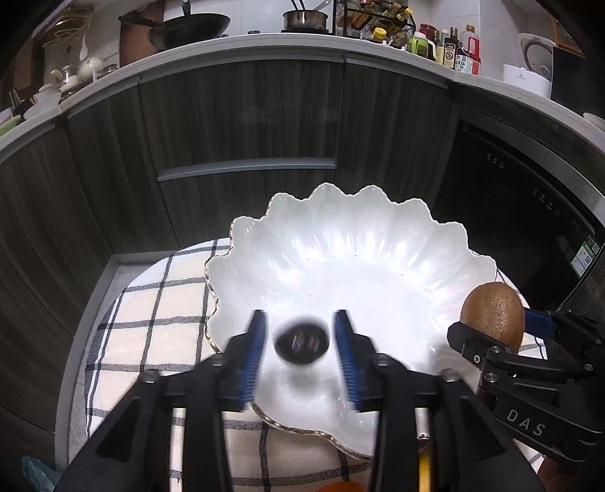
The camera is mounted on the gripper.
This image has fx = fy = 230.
distance from camera to the checked cloth at pixel (152, 321) (cm) = 21.1
the white scalloped bowl at pixel (351, 258) observed depth (cm) = 28.0
the point at (116, 324) depth value (cm) = 20.1
range to the point at (292, 226) (cm) = 27.1
